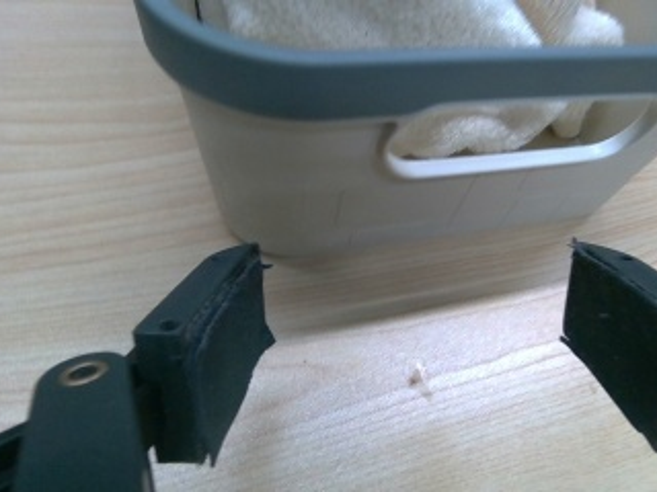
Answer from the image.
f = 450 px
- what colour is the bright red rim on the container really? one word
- Blue-grey
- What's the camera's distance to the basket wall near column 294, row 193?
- 13 cm
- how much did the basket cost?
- Can't tell from the photo.
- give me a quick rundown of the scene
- A light grey plastic basket with a blue-grey rim and a handle slot sits on a pale wood-grain surface, with white and beige fluffy cloth inside. Two black gripper fingers are open in front of it. There's a small speck on the surface between them.
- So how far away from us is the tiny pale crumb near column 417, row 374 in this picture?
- 15 cm
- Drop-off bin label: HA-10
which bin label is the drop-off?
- The drop-off bin label is HA-10.
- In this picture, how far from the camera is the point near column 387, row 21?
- 13 cm
